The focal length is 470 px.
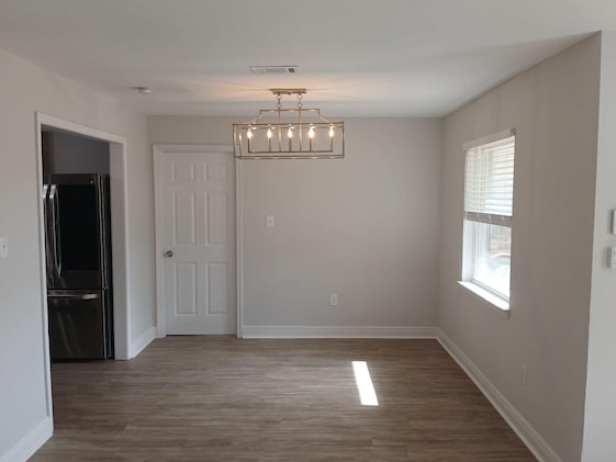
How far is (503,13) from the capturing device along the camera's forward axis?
2.03 m

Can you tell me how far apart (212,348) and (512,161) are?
10.7 ft

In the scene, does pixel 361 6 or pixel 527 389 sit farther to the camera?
pixel 527 389

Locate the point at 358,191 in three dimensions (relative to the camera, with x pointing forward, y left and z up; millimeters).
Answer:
(4983, -534, 417)

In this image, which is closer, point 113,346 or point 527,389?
point 527,389

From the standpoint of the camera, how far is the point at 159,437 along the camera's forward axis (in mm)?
3008

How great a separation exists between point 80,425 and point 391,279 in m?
3.16

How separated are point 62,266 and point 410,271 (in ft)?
11.2

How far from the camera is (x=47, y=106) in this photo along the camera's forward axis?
3080mm

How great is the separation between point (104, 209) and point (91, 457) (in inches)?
88.1

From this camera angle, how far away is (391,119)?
4921mm

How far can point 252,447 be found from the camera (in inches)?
113

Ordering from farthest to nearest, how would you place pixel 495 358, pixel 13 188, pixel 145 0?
pixel 495 358 > pixel 13 188 > pixel 145 0

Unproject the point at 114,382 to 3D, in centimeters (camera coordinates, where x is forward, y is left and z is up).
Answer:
(390, 159, -125)

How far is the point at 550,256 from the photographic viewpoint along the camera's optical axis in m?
2.65

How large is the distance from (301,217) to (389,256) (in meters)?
1.02

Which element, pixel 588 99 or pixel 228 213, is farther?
pixel 228 213

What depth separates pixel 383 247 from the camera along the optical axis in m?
5.02

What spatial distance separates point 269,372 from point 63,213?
232 centimetres

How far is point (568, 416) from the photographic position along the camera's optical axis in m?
2.44

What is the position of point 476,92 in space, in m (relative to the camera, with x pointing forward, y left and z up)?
(3.71, -1.32, 1.09)

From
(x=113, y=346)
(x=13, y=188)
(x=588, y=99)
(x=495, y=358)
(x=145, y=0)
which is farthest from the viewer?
(x=113, y=346)

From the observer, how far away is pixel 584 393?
231cm
